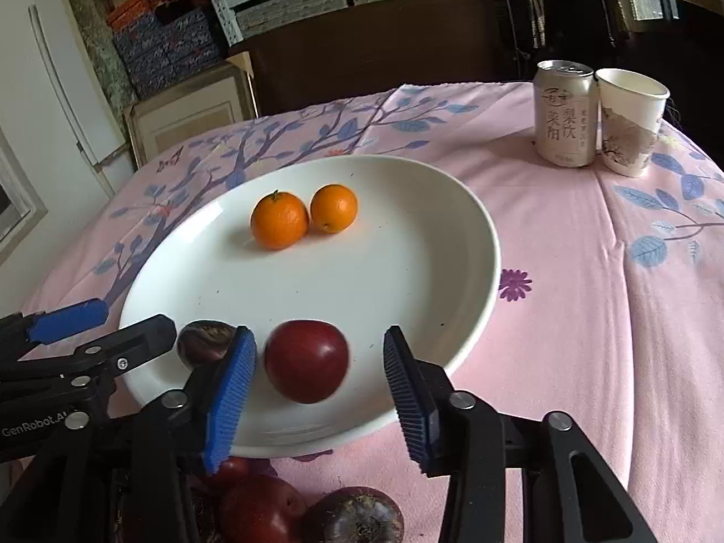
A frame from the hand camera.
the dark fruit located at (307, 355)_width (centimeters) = 4
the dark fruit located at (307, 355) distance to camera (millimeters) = 137
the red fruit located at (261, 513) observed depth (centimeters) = 10
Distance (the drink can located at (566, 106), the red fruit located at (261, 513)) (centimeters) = 34
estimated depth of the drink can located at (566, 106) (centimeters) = 21
